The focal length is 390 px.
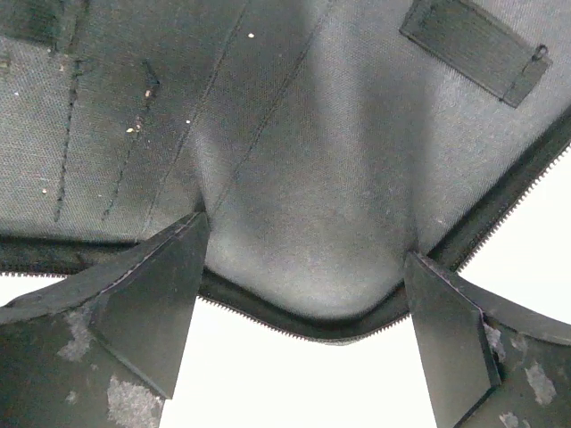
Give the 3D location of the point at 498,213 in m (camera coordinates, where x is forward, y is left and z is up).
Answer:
(0.130, -0.075, 0.000)

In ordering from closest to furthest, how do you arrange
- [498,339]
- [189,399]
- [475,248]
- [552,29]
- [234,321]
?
[498,339], [552,29], [475,248], [234,321], [189,399]

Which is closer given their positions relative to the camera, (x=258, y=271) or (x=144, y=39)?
(x=144, y=39)

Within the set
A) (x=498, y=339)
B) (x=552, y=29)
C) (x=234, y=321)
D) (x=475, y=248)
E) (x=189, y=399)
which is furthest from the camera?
(x=189, y=399)

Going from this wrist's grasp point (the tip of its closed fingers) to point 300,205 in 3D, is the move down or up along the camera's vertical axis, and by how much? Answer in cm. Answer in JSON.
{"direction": "up", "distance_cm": 2.0}

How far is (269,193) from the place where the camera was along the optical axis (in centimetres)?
13.4

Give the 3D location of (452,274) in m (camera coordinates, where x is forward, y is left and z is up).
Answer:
(0.110, -0.049, -0.018)

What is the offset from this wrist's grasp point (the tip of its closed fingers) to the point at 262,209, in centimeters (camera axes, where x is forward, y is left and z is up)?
(-1.2, 1.5, 1.9)

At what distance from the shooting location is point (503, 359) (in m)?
0.07

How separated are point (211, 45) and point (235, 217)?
0.186ft

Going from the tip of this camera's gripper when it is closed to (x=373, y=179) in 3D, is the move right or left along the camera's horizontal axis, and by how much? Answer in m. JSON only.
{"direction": "right", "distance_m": 0.023}

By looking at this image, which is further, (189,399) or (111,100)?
(189,399)

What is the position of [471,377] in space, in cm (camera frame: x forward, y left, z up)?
(8.5, -4.3, -3.7)

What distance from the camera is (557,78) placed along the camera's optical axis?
0.11 m

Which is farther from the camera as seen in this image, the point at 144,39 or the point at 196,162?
the point at 196,162

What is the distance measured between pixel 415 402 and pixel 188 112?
0.18 metres

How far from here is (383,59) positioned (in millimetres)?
110

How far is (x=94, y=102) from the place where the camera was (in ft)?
0.37

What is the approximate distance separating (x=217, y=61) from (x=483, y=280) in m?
0.13

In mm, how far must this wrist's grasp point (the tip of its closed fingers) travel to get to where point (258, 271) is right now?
19

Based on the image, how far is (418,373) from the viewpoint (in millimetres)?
185

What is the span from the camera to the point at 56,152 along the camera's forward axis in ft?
0.38

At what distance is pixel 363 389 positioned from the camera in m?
0.19

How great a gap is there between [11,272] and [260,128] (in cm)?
9.0

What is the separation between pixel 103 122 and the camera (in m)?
0.12

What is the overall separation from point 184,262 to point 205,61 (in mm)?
61

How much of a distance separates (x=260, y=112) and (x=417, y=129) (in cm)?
5.0
